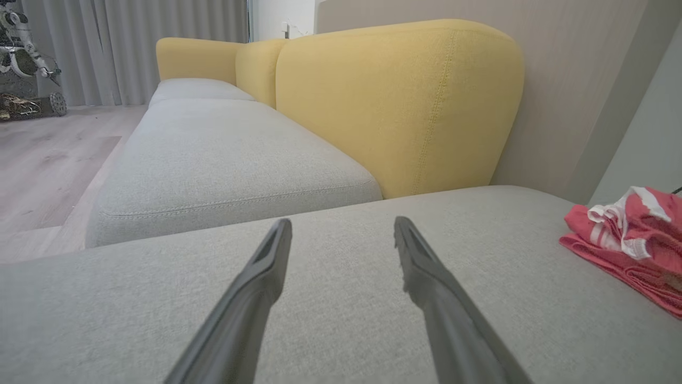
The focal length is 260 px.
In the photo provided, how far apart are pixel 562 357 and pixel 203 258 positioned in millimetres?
312

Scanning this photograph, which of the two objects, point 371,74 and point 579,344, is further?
point 371,74

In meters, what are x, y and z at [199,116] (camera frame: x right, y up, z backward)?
(-0.473, 0.291, -0.856)

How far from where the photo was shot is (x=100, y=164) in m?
1.32

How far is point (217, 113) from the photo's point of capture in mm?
915

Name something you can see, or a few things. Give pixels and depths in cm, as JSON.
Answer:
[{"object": "yellow backrest", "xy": [394, 107], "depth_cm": 59.2}]

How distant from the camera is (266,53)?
142.3 cm

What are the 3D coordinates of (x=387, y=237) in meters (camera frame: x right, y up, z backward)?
(0.055, -0.040, -0.306)

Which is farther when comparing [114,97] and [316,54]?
[114,97]

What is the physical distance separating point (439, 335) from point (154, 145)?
0.70 metres

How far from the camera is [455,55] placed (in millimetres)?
491

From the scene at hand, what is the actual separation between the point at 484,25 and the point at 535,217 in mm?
411

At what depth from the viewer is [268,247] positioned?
3.61 inches

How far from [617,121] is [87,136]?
2.65m

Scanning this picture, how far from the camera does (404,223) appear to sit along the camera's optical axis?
9.7 cm

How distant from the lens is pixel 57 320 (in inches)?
6.95

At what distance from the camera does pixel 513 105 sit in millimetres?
600

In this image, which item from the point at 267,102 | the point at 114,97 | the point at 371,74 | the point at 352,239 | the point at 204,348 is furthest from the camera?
the point at 114,97
